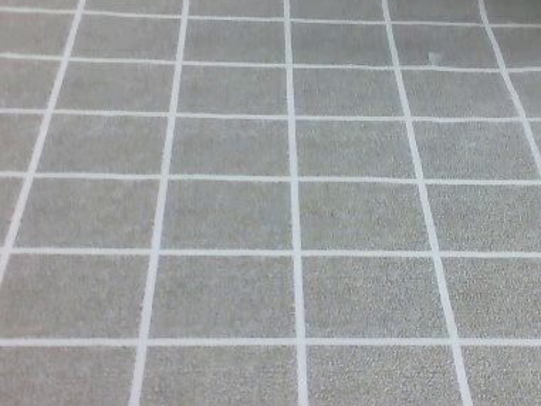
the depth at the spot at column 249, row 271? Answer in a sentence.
The spot at column 249, row 271 is at a depth of 29.0 cm.
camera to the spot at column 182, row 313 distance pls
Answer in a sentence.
From where the picture was taken, the spot at column 182, row 313 is about 27.6 cm away.
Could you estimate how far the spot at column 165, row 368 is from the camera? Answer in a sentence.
The camera depth at the spot at column 165, row 368 is 25.9 cm.
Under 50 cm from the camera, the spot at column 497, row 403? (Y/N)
Y
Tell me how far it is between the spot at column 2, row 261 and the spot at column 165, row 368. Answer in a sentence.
The actual distance between the spot at column 2, row 261 and the spot at column 165, row 368 is close to 7.2 cm.
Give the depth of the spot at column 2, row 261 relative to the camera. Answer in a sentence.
The picture puts the spot at column 2, row 261 at a depth of 29.1 cm.
